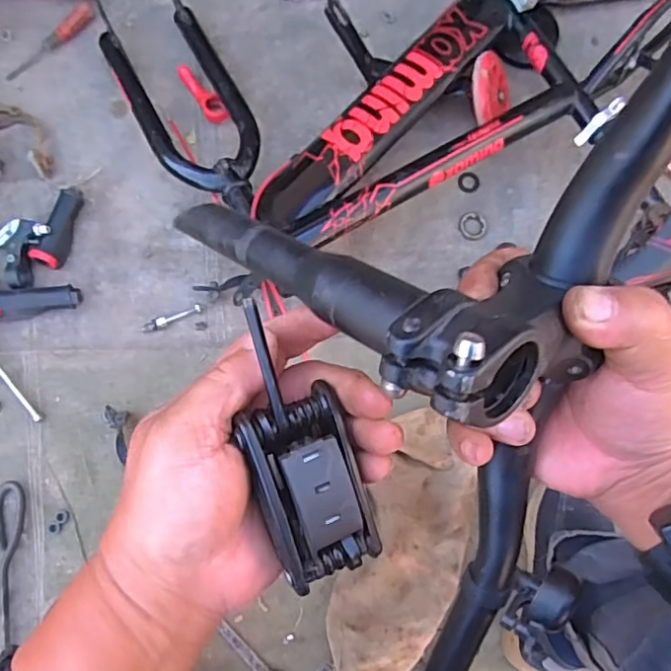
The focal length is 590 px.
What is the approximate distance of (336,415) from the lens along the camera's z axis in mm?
253

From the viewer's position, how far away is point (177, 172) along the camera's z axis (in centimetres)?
74.5

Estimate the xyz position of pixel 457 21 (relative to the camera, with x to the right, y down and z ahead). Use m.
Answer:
(0.156, -0.394, 0.829)

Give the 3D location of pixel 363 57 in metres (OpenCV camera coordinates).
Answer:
(0.035, -0.347, 0.817)

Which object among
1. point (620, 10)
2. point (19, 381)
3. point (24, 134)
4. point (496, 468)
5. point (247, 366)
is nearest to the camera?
point (247, 366)

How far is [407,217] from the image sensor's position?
33.16 inches

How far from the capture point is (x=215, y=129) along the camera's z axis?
82.4cm

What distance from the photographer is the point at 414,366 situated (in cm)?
19.7

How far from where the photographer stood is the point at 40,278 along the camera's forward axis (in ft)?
2.440

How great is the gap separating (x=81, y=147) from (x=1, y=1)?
0.202 metres

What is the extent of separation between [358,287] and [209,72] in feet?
2.228

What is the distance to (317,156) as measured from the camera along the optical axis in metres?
0.748

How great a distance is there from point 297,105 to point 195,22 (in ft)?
0.536

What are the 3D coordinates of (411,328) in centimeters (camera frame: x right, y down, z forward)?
(2.5, -0.1, 19.4)

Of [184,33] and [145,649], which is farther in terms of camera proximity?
[184,33]

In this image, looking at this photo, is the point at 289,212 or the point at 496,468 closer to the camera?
the point at 496,468

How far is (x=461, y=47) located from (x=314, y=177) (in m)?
0.265

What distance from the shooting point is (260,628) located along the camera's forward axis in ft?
2.217

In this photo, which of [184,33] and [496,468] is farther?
[184,33]

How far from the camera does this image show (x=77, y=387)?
28.48 inches

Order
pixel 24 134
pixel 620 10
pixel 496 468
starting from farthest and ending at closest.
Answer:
pixel 620 10, pixel 24 134, pixel 496 468

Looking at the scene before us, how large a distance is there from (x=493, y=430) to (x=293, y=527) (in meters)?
0.097

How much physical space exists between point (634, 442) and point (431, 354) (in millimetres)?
119
